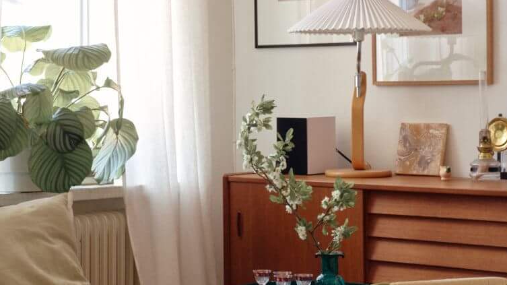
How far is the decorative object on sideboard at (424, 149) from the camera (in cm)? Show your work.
Opposite edges: (396, 149), (446, 149)
True size: about 19.9 cm
Size in pixels = 446 - 396 = 50 px
Focal length: about 1380 px
Depth = focal length * true size / size in pixels = 1380 * 19.9 / 50 = 549.2 cm
